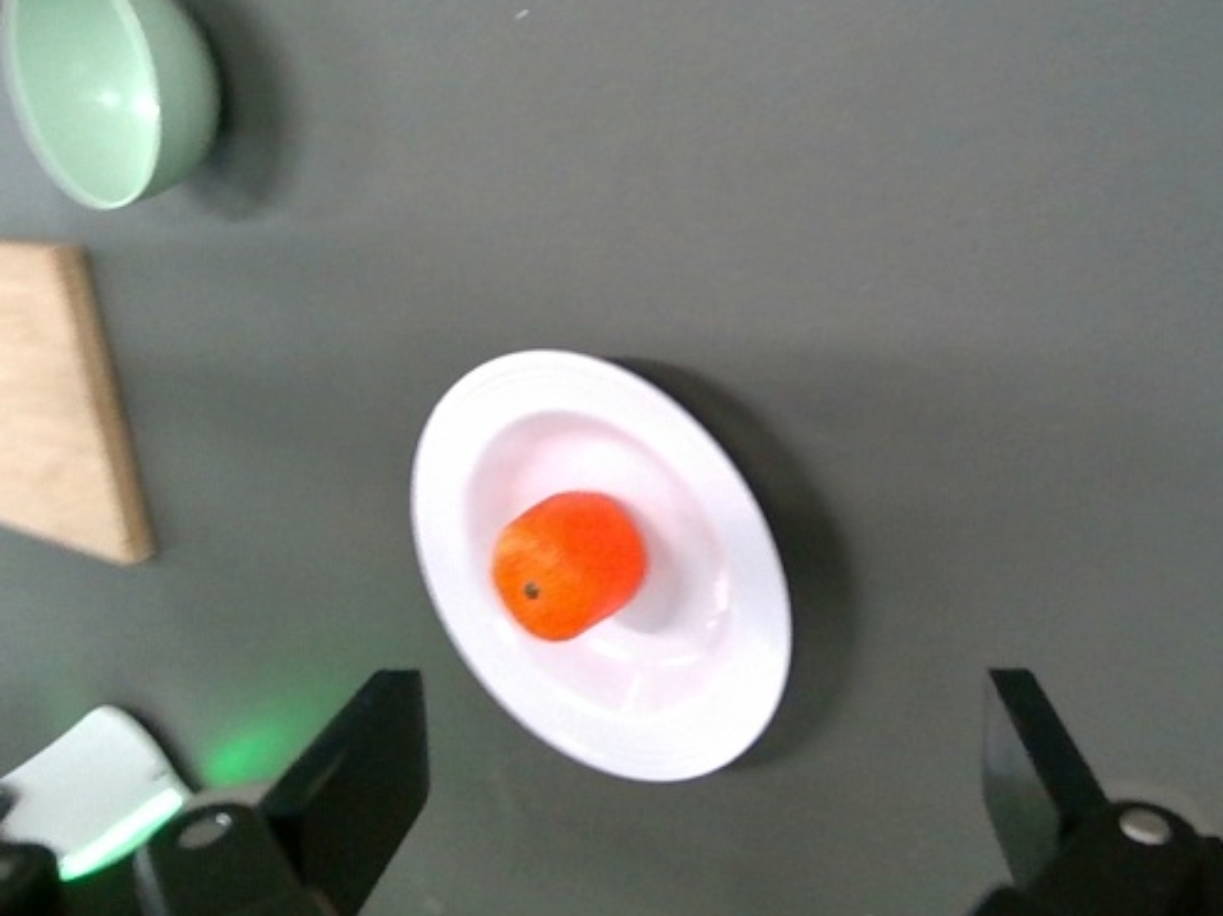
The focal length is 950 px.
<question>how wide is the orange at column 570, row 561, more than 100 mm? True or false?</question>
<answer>false</answer>
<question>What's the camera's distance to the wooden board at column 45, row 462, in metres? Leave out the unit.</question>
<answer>0.724</answer>
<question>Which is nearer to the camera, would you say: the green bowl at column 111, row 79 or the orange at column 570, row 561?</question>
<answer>orange</answer>
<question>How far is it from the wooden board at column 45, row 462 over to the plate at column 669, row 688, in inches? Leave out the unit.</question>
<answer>22.7</answer>
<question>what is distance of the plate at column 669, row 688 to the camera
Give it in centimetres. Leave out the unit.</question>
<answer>45.6</answer>
